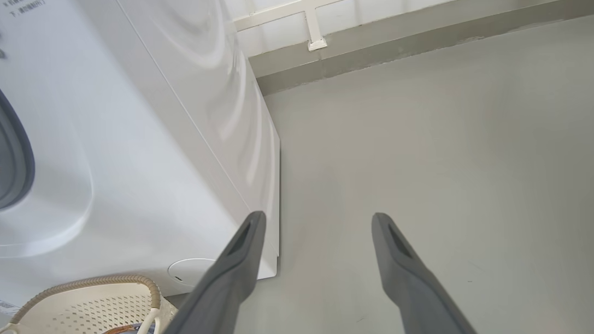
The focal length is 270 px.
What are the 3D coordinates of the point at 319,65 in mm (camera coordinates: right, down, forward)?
(79, -347, 941)

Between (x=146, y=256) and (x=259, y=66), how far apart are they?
80.4 centimetres

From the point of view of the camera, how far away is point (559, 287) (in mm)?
333

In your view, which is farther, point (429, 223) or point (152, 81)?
point (429, 223)

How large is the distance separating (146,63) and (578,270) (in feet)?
1.91

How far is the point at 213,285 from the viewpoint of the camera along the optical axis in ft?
0.23

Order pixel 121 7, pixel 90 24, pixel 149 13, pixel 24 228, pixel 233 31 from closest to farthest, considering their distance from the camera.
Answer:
pixel 90 24 < pixel 121 7 < pixel 149 13 < pixel 24 228 < pixel 233 31

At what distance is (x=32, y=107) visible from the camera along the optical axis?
0.25 m

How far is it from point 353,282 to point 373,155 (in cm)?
30.6

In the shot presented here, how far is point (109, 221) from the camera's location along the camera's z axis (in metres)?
0.34

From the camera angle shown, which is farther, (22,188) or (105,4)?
(22,188)

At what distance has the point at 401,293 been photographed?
77 millimetres

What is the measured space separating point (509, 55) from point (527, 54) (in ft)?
0.14

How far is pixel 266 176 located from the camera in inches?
21.54

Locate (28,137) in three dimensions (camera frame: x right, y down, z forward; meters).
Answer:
(-0.271, -0.030, 0.276)

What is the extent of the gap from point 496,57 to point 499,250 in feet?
2.16

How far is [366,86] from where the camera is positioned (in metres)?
0.87

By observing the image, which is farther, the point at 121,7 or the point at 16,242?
the point at 16,242

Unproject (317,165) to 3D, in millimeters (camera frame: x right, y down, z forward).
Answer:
(52, -2, 658)

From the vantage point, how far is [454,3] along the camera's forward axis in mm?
981

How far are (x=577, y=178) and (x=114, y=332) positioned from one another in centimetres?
76.5

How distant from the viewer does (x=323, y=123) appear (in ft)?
2.57

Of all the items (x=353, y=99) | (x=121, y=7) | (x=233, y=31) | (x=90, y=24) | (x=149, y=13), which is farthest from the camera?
(x=353, y=99)
